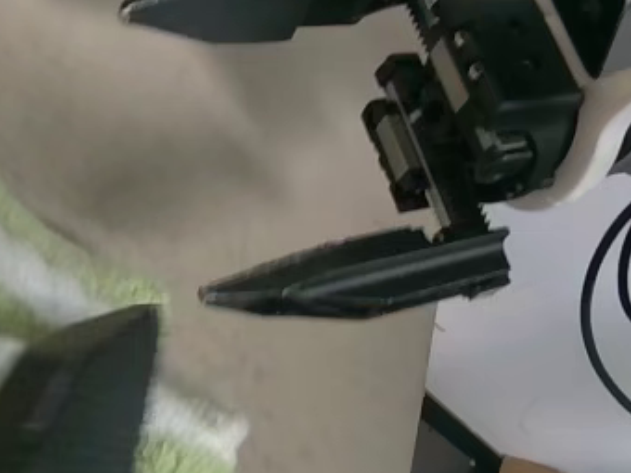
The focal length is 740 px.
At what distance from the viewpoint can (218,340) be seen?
222mm

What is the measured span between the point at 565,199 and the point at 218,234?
4.19 inches

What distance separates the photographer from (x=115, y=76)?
8.56 inches

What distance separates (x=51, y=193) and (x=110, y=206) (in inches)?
0.71

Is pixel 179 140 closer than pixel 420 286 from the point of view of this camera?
No

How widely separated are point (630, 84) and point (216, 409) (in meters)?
0.14

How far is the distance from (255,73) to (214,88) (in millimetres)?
24

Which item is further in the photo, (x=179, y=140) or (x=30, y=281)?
(x=179, y=140)

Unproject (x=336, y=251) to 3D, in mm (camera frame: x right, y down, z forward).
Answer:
(5, 4, 172)

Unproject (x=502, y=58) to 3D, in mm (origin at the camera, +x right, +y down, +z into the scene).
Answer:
(48, -46, 190)

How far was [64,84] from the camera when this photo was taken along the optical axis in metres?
0.20

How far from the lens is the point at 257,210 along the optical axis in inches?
9.89

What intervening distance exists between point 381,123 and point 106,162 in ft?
0.27

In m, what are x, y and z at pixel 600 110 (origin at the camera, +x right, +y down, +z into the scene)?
(0.075, -0.033, 0.191)

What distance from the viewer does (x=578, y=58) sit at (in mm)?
189

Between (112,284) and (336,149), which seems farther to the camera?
(336,149)

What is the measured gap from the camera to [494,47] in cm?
19.1

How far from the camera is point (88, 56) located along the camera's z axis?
0.695ft

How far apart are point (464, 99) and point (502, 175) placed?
0.080ft

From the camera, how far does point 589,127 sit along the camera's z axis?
0.20m

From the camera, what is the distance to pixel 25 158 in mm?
186
